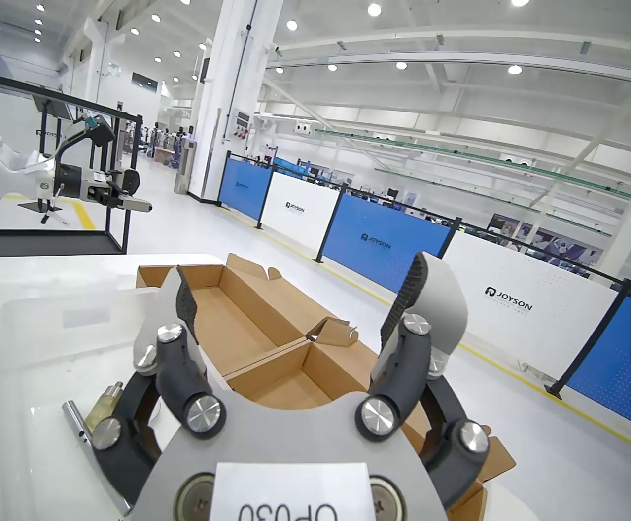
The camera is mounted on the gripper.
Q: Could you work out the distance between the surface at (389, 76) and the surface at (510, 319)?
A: 4993 mm
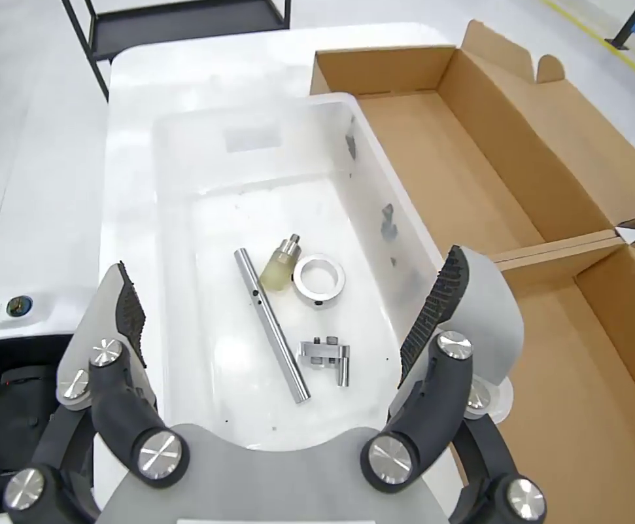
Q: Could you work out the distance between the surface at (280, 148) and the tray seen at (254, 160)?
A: 33 mm
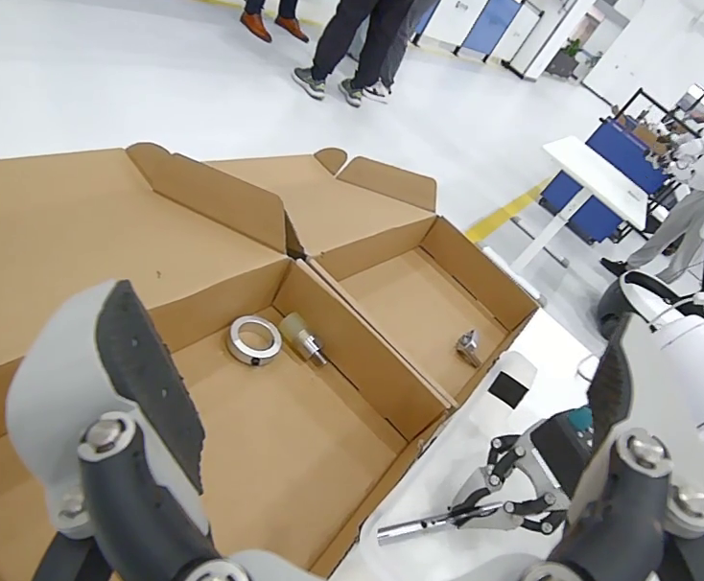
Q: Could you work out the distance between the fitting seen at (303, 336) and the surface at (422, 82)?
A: 4234 mm
